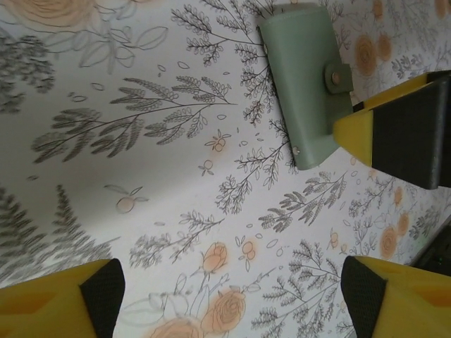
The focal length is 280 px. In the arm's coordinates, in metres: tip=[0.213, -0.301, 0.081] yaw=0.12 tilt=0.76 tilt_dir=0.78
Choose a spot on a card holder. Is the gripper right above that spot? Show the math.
Card holder: at (303, 77)
Going straight down, the gripper lands at: (157, 233)
Error right in the image: about 0.100 m
Error up in the image: about 0.096 m
Image right, in the arm's axes = (cos(yaw), sin(yaw)) = (cos(0.12), sin(0.12)) = (0.993, 0.120)
Image up, in the arm's axes = (-sin(yaw), cos(yaw)) = (-0.120, 0.993)
Move = error right * image right + error up * image up = 0.100 * (0.993, 0.120) + 0.096 * (-0.120, 0.993) = (0.088, 0.107) m
New position = tip + move = (0.213, -0.301) + (0.088, 0.107) = (0.301, -0.194) m
Distance to move = sqrt(0.088^2 + 0.107^2) = 0.139 m
Lined up (within 0.02 m)? 0.139 >= 0.02, so no
